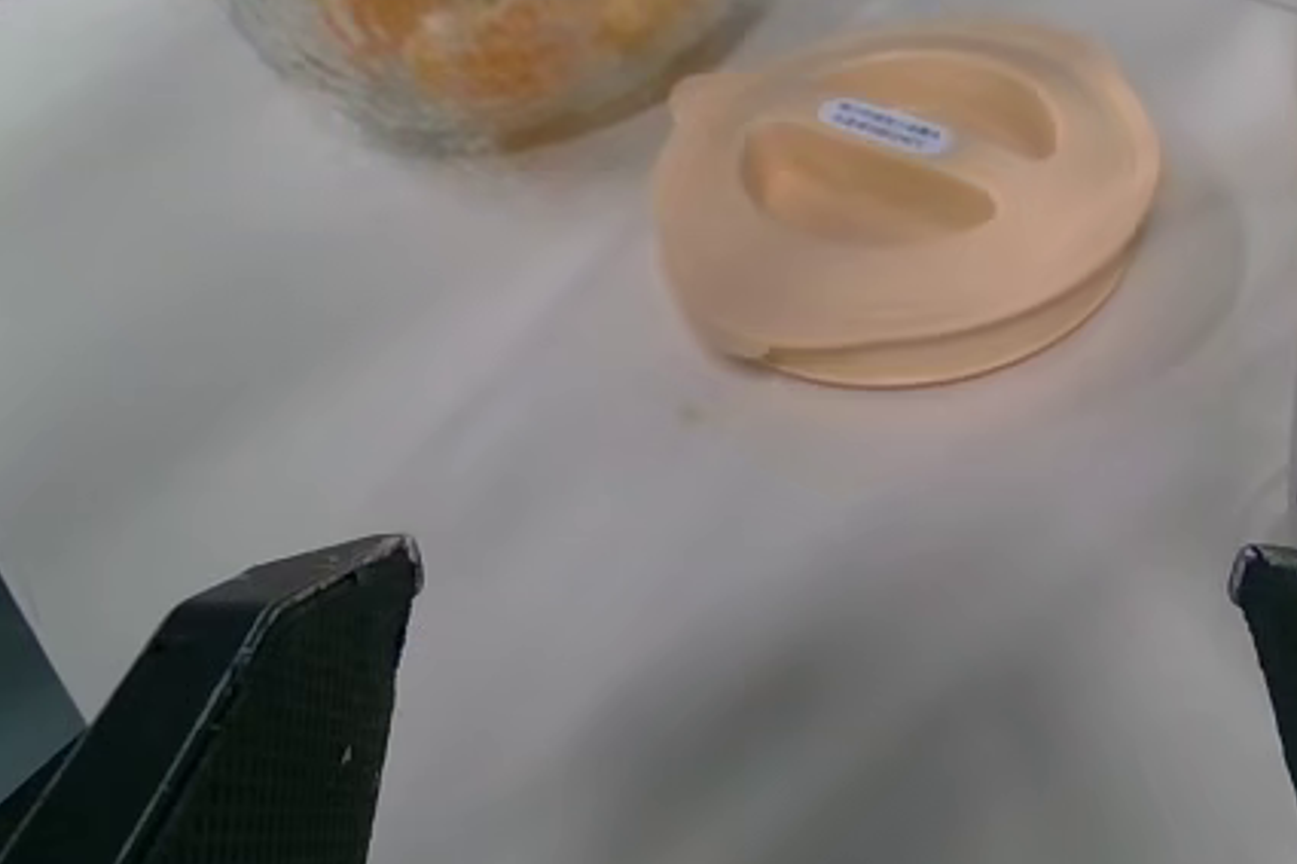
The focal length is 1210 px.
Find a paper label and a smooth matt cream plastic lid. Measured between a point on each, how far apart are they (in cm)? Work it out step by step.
Paper label: pixel (856, 117), depth ≈ 32.5 cm
Smooth matt cream plastic lid: pixel (904, 206), depth ≈ 31.5 cm
Difference across the image ≈ 2.9 cm
Depth difference = 32.5 − 31.5 = 1.0 cm
Total distance = √(difference across the image² + depth difference²) = √(2.9² + 1.0²) = 3.1 cm
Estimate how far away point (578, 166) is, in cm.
36.1
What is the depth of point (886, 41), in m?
0.354
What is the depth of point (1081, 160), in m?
0.308
